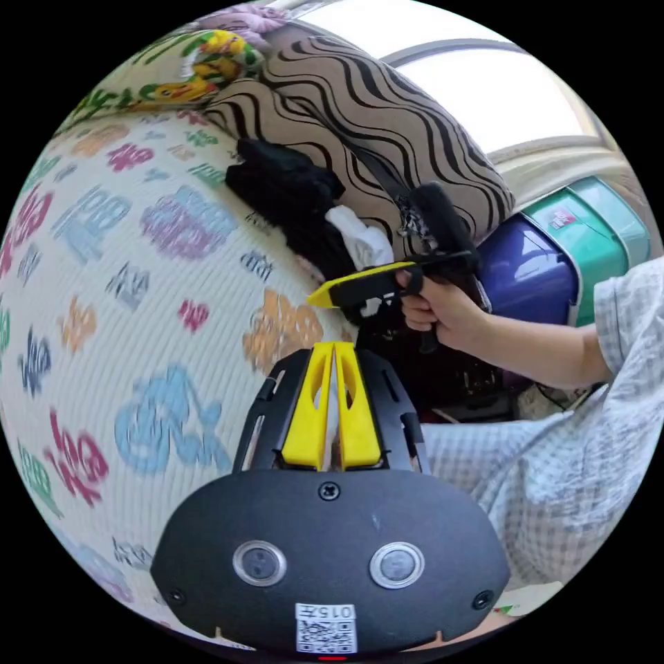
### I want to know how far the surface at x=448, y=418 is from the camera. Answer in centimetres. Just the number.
89

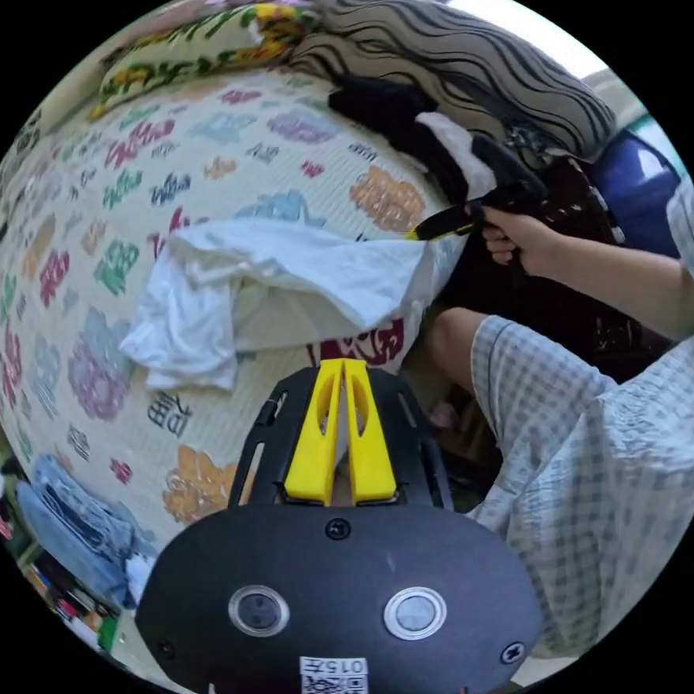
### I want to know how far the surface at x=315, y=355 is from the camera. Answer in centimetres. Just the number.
28

